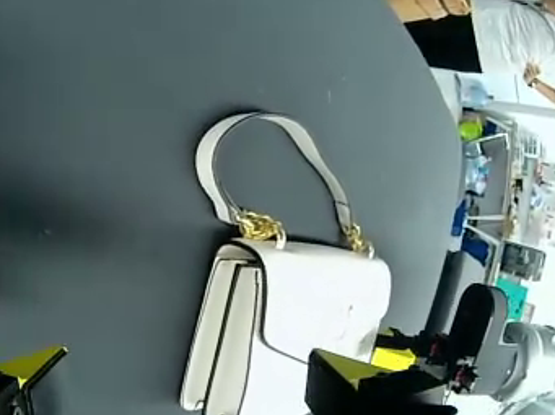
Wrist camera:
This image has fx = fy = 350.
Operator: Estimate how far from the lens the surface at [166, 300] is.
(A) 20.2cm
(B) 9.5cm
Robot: A
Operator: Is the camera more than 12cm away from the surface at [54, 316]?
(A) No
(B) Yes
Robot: B
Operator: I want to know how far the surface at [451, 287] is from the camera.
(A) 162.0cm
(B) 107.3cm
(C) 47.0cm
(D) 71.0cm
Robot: B
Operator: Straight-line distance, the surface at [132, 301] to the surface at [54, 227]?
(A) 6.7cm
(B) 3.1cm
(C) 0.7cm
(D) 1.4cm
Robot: A
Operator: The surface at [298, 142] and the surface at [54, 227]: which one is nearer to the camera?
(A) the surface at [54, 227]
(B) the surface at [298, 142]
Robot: A
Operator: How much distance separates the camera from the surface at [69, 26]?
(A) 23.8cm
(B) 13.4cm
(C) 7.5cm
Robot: B
